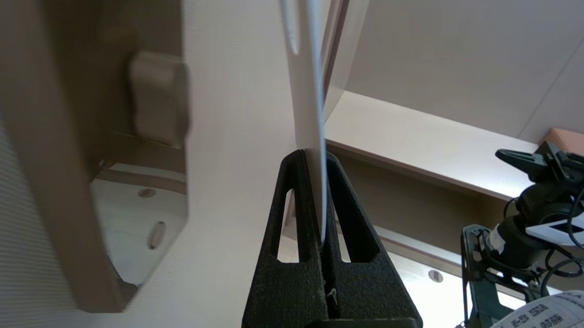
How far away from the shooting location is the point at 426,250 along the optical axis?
123.5 cm

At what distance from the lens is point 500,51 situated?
1.15 metres

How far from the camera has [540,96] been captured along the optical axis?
1.18m

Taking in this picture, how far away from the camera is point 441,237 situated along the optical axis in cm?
129.4

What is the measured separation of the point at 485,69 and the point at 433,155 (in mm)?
362

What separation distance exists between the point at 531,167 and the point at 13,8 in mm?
629

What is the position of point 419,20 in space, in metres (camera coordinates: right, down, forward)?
(0.448, -0.504, 1.200)

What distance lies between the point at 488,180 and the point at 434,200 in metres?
0.39

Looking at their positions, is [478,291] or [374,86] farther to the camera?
[374,86]

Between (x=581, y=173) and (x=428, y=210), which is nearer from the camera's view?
(x=581, y=173)

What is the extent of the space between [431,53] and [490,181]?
1.643 ft

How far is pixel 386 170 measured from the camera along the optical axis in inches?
60.81

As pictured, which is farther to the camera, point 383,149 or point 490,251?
point 383,149

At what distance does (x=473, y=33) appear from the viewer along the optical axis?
1.16m

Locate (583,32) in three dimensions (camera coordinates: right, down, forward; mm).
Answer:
(888, -399, 1059)

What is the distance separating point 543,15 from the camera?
3.515 ft

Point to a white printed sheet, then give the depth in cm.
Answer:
[544,322], 38.8 cm

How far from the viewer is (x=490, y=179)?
1.08 meters
